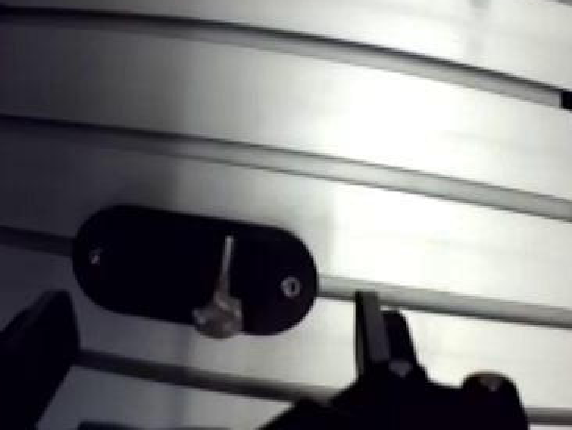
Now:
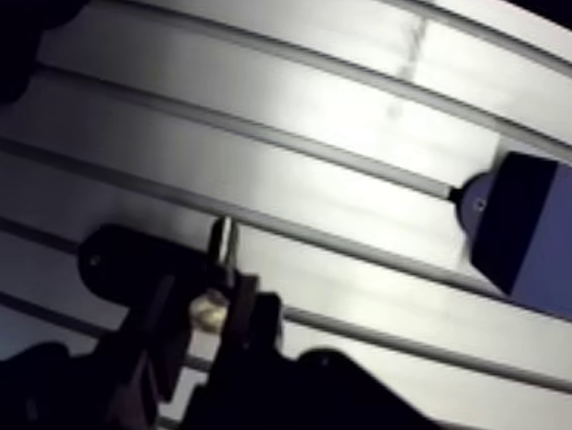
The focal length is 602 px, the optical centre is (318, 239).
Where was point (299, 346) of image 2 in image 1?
hidden
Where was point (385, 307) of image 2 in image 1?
[508, 265]
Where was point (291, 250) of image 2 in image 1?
[370, 204]
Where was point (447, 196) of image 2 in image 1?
[561, 104]
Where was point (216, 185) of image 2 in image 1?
[258, 126]
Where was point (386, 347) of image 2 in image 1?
[515, 322]
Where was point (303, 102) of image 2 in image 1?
[358, 0]
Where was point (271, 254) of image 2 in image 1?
[341, 213]
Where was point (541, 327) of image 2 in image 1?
out of view
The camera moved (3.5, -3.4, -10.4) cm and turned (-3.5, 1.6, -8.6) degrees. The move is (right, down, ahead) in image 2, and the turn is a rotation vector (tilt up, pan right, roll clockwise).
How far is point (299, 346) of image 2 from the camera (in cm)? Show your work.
In image 1: hidden, so can't triangulate
Depth by eye: about 37.1 cm
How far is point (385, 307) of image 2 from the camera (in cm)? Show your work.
In image 1: (508, 265)
Lens distortion: too large to triangulate
Depth by eye: about 36.8 cm
